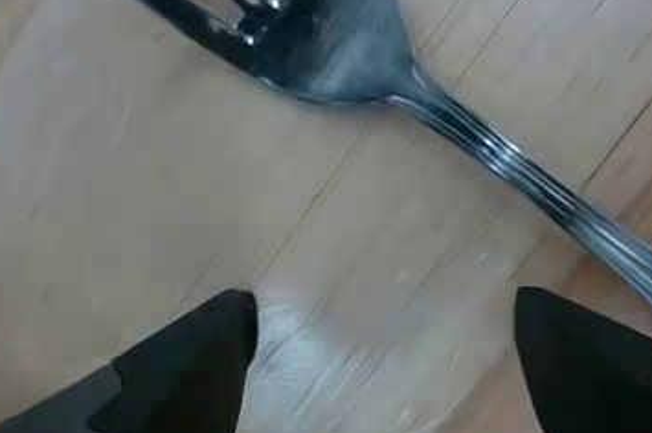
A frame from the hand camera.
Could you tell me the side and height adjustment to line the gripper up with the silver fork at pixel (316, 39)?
Left by 0.012 m / up by 0.049 m.

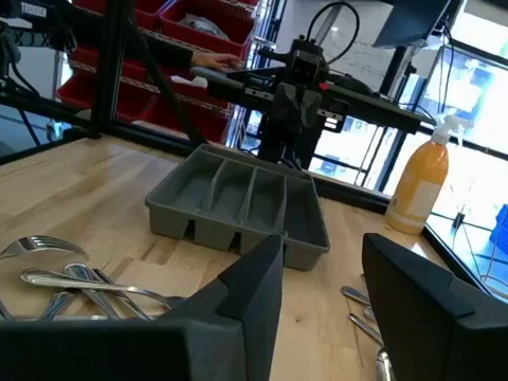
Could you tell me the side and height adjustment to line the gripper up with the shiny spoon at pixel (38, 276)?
Left by 0.243 m / down by 0.124 m.

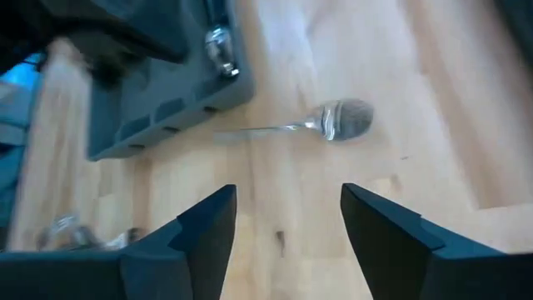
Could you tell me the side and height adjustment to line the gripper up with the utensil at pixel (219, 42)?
Left by 0.066 m / up by 0.063 m.

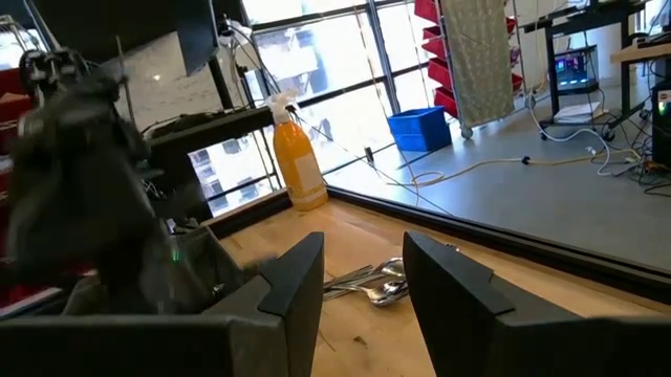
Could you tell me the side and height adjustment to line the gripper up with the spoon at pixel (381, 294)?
Right by 0.042 m / down by 0.197 m.

